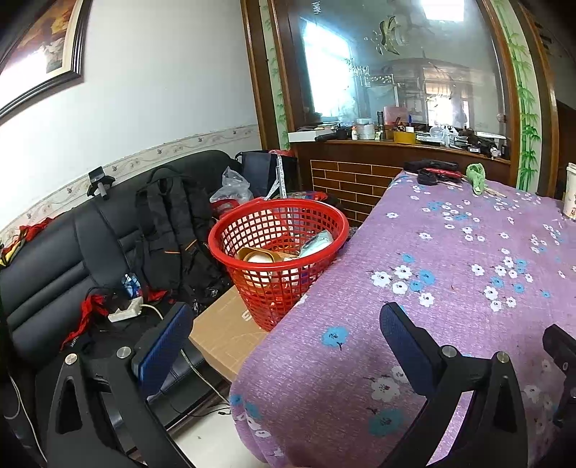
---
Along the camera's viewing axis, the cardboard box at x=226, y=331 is 38 centimetres out.
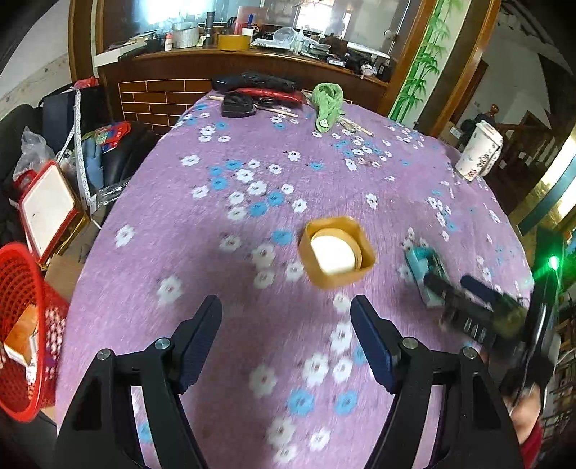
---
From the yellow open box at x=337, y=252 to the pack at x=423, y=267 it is 11 centimetres.
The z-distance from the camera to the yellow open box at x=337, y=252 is 22 centimetres.
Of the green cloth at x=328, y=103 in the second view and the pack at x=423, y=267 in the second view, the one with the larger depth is the green cloth.
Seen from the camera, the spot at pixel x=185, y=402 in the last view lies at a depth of 13 centimetres.
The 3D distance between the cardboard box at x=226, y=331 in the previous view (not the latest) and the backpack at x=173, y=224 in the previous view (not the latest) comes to 55 centimetres.
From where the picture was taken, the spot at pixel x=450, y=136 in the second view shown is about 236 centimetres away.
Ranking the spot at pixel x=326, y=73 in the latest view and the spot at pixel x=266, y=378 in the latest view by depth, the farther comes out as the spot at pixel x=326, y=73 in the latest view.
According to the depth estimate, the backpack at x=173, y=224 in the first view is 76 centimetres from the camera.
